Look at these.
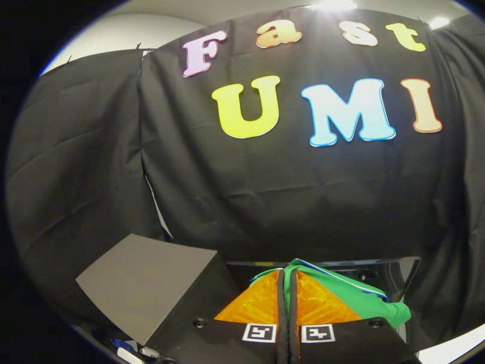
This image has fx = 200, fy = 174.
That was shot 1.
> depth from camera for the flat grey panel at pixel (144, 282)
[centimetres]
32.6 centimetres
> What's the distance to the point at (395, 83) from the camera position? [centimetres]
53.7 centimetres
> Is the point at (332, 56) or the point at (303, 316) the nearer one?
The point at (303, 316)
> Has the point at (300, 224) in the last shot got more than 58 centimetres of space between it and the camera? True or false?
True
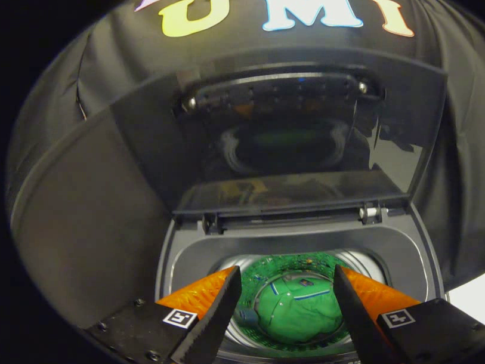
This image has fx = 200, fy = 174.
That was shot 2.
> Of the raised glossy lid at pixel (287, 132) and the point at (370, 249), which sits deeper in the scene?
The point at (370, 249)
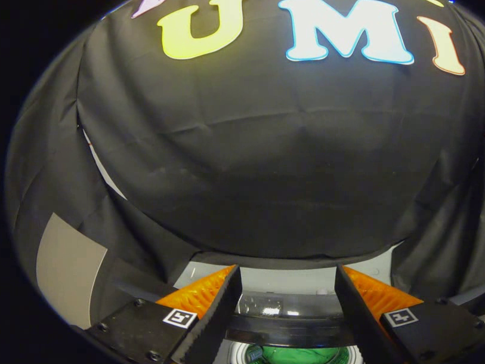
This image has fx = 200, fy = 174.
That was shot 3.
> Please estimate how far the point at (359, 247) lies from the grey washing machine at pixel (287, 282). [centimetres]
44.4 centimetres
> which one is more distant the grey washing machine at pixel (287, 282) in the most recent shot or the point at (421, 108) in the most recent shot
The grey washing machine at pixel (287, 282) in the most recent shot
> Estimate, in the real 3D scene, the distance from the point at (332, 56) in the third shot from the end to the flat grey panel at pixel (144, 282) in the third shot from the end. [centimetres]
109.0 centimetres
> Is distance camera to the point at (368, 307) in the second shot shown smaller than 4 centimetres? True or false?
False
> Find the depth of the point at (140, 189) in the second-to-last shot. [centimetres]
26.8 centimetres
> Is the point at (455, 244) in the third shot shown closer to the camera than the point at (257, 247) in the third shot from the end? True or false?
True
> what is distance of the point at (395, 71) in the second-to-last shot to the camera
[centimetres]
10.9 centimetres
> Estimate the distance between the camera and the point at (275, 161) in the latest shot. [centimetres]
64.5 centimetres
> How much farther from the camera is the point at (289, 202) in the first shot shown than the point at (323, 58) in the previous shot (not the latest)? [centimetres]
73.2 centimetres
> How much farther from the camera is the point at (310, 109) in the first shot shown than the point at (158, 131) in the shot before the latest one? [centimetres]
53.3 centimetres
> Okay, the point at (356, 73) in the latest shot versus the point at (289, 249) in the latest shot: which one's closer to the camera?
The point at (356, 73) in the latest shot
